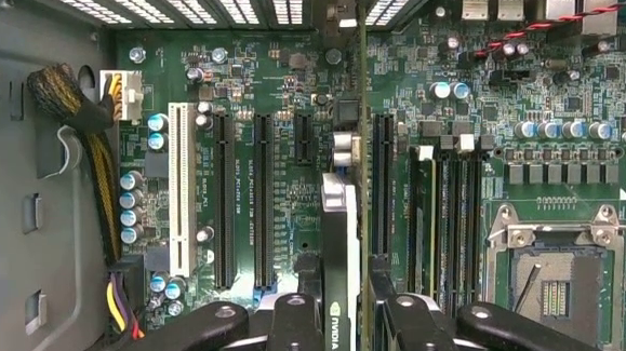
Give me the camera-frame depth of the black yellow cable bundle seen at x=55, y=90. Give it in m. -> 0.152 meters
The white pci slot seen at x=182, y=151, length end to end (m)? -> 0.086 meters
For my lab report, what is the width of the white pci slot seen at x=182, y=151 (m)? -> 0.013 meters
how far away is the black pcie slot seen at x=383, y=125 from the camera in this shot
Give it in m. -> 0.219 meters
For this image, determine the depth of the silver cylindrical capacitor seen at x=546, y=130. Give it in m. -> 0.223 meters
